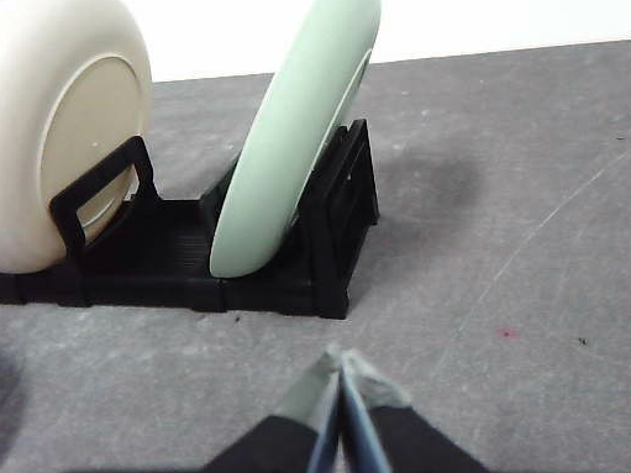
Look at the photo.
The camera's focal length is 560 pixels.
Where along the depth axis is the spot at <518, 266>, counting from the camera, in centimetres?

~34.1cm

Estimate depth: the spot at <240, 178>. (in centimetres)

~24.6cm

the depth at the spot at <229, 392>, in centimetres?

~29.6cm

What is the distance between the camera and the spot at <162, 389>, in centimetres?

~30.6cm

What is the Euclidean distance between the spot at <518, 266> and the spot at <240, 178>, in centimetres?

~19.0cm

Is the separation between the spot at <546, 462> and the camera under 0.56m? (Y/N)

Y

